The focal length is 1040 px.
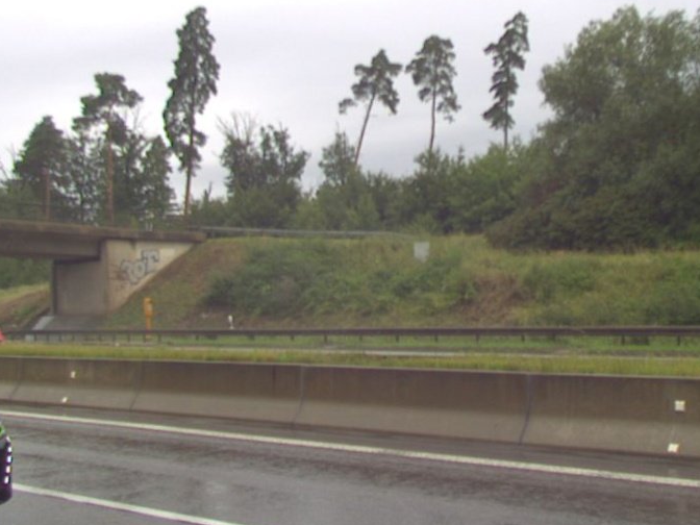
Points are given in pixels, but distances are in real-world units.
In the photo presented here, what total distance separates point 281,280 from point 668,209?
63.6 ft

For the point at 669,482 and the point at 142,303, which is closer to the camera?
the point at 669,482

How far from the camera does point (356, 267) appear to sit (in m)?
52.9

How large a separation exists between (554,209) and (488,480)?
4233 cm

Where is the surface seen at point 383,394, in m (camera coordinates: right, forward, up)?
(0.43, 12.71, -1.58)

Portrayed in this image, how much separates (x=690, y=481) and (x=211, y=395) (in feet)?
23.5

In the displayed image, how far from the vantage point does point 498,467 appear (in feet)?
33.6

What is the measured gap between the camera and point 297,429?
13.4 m

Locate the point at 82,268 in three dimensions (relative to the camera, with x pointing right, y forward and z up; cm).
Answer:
(-1578, 6187, -33)

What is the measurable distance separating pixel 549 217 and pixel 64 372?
3845 cm

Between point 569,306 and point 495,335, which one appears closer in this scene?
point 495,335

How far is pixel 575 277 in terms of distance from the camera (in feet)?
137

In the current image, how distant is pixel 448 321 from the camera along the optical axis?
148 ft

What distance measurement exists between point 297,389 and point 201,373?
198cm

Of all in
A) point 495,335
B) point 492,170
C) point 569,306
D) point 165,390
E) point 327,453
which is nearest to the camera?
point 327,453

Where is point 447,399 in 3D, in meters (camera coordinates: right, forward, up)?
(1.14, 12.10, -1.57)

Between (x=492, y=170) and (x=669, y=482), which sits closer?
(x=669, y=482)

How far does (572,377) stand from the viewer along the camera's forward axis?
11.0 metres

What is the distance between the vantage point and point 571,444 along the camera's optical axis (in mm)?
10774

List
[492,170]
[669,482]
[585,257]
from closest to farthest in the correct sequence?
[669,482] < [585,257] < [492,170]

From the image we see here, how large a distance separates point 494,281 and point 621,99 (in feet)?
45.1

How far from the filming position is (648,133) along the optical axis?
5199 cm

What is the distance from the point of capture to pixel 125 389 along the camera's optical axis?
637 inches
